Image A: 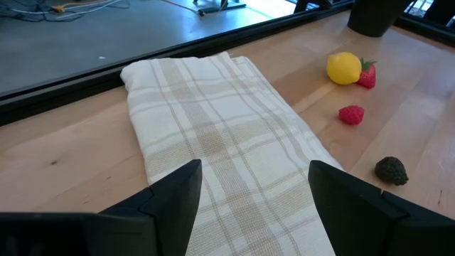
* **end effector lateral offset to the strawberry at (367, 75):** 0.192 m to the right
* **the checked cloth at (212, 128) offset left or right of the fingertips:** 0.027 m to the left
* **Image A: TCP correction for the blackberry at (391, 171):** 0.148 m to the right; 0.059 m down
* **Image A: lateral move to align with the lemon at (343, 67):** 0.151 m to the right
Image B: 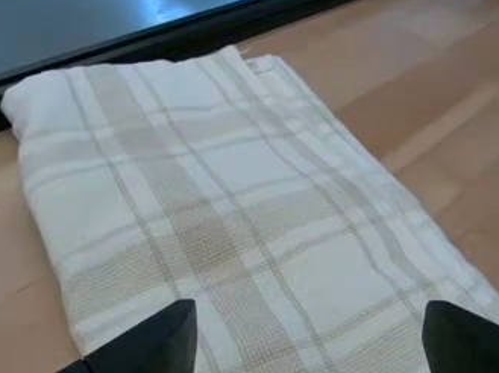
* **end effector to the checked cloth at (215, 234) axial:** 0.116 m
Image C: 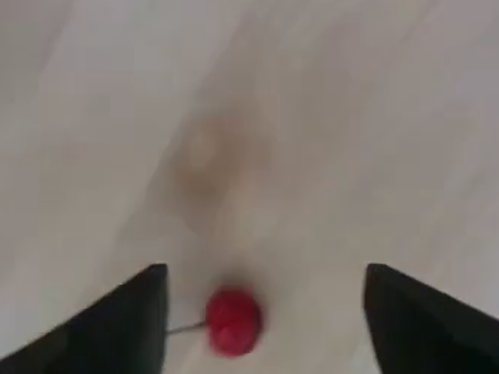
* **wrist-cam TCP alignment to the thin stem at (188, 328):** 0.020 m to the left; 0.068 m down
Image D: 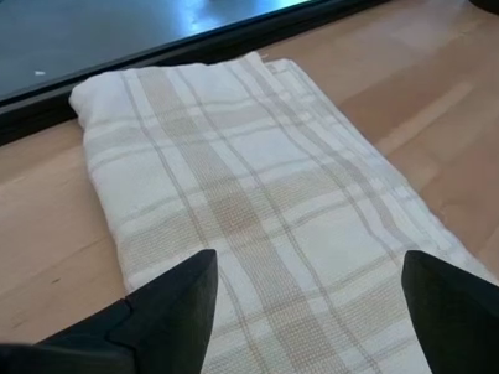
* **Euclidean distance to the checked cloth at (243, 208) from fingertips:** 0.121 m
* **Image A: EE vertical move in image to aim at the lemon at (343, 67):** up
